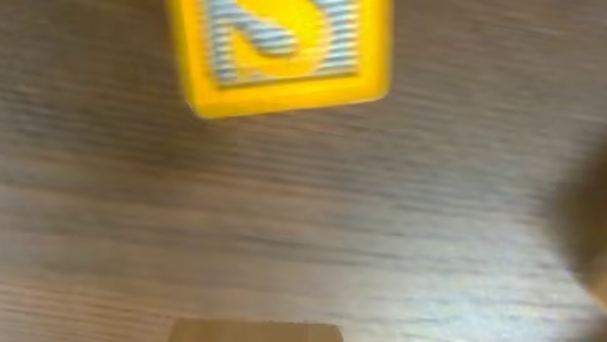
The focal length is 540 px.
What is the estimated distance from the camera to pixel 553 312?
147mm

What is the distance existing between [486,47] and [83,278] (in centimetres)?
10.4

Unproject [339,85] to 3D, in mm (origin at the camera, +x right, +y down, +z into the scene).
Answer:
(5, -13, 84)

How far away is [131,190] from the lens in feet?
0.389

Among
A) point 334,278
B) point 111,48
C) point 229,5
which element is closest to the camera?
point 229,5

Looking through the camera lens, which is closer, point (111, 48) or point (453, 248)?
point (111, 48)

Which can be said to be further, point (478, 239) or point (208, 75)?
point (478, 239)

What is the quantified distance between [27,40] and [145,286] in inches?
2.45

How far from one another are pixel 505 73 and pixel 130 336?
108 millimetres

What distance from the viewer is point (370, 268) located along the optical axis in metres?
0.134

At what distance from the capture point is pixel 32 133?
0.362ft

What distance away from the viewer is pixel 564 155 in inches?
5.06

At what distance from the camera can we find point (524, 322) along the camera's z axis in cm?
14.7

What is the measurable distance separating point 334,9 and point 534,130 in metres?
0.066

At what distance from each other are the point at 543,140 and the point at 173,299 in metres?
0.094

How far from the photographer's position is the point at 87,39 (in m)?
0.105

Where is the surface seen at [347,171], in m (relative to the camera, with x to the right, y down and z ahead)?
(0.009, 0.000, 0.123)

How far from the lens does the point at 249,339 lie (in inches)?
3.39

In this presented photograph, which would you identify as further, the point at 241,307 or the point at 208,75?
the point at 241,307

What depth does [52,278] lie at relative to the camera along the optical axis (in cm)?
12.4

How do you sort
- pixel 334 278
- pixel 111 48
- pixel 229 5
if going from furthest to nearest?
pixel 334 278
pixel 111 48
pixel 229 5

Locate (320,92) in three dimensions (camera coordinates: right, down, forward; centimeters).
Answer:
(0.2, -1.2, 8.4)
